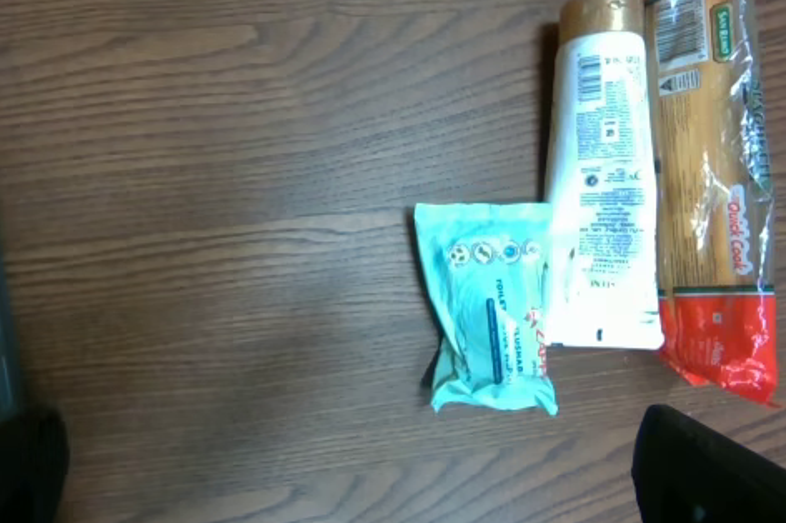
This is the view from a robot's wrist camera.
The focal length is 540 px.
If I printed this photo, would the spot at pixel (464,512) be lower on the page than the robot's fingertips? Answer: yes
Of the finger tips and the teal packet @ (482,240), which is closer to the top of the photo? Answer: the teal packet @ (482,240)
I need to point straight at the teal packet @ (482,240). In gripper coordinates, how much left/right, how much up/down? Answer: right by 0.085 m, down by 0.070 m
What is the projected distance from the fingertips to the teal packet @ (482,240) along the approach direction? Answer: 0.223 m
